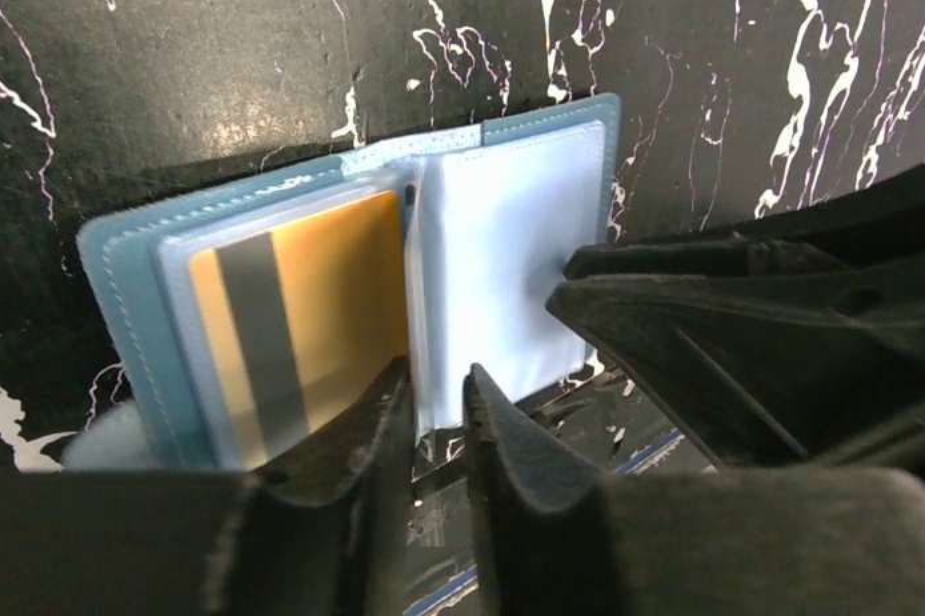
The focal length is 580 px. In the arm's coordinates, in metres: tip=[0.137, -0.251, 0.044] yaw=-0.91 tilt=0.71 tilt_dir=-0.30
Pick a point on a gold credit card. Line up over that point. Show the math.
Gold credit card: pixel (300, 286)
Where the gripper would land: (384, 327)
Gap right in the picture: about -0.024 m
Gap up in the picture: about 0.021 m
Picture right, in the arm's axes = (cos(yaw), sin(yaw)) = (cos(-0.91), sin(-0.91)) = (0.614, -0.790)
Picture up, in the arm's axes = (-sin(yaw), cos(yaw)) = (0.790, 0.614)
Move = gap right * picture right + gap up * picture up = -0.024 * (0.614, -0.790) + 0.021 * (0.790, 0.614) = (0.002, 0.032) m
New position = tip + move = (0.137, -0.251) + (0.002, 0.032) = (0.139, -0.219) m
Length of the move = sqrt(0.002^2 + 0.032^2) = 0.032 m
Lined up before moving (within 0.02 m)? 0.032 >= 0.02, so no
